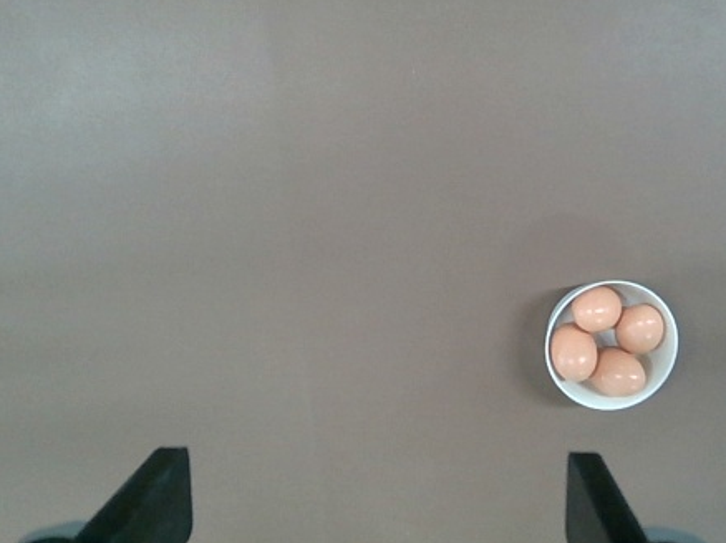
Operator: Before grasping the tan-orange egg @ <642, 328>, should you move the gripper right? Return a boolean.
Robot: True
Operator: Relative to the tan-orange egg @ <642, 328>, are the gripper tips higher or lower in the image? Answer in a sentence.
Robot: The gripper tips are lower in the image.
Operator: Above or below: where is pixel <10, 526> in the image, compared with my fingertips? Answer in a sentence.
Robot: In the image, pixel <10, 526> is below the fingertips.
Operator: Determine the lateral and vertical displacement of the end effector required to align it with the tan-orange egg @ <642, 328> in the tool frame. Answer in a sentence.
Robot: It's 20.3 cm right and 7.0 cm down in the gripper's frame.
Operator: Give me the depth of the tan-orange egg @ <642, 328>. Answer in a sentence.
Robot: The estimated depth of the tan-orange egg @ <642, 328> from the camera is 56.1 cm.
